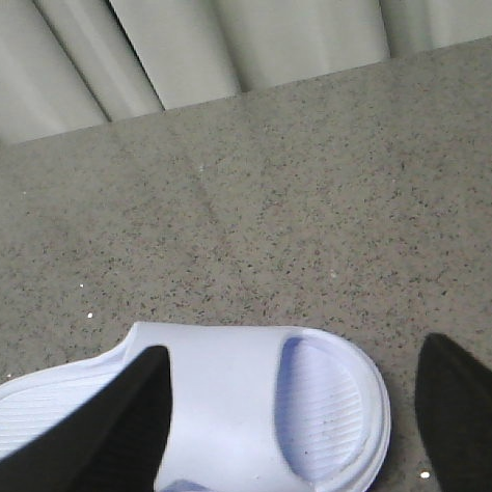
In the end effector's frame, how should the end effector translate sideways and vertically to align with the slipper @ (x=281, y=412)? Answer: 0.6 centimeters to the left and 8.7 centimeters down
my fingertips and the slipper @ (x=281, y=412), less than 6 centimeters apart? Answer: No
